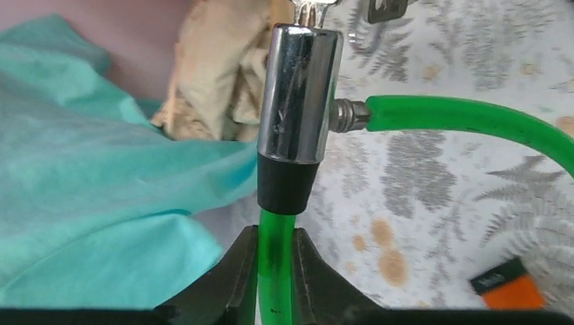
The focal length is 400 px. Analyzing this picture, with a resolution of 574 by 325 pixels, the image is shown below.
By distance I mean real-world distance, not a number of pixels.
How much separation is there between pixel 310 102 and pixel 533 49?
0.295 m

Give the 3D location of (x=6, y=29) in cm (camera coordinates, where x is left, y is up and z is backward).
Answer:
(40.6, 19.3, -57.8)

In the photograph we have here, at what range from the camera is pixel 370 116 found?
0.135 meters

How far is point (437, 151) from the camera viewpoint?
400 mm

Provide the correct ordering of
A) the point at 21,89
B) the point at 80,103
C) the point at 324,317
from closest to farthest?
1. the point at 324,317
2. the point at 21,89
3. the point at 80,103

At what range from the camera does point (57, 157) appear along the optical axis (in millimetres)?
408

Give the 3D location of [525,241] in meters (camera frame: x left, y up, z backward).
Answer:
(-0.201, -0.067, -0.335)

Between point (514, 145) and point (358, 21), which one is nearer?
point (514, 145)

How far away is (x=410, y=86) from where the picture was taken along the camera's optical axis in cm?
42.5

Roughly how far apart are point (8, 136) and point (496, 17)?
0.496m

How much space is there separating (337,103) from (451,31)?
0.309m

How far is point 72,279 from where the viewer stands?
1.048 feet

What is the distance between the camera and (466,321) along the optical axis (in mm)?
33

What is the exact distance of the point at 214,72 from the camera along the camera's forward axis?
54.2 cm

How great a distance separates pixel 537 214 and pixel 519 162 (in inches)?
1.81

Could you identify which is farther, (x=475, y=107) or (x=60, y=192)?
(x=60, y=192)

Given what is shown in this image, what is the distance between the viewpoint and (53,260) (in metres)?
0.311

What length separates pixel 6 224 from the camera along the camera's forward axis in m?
0.327

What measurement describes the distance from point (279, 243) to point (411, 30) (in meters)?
0.358

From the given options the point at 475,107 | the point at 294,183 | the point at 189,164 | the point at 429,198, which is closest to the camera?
the point at 294,183

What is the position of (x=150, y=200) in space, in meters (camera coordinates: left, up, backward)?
(0.127, -0.035, -0.368)

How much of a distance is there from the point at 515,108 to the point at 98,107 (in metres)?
0.529

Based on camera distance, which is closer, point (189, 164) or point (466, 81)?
point (466, 81)
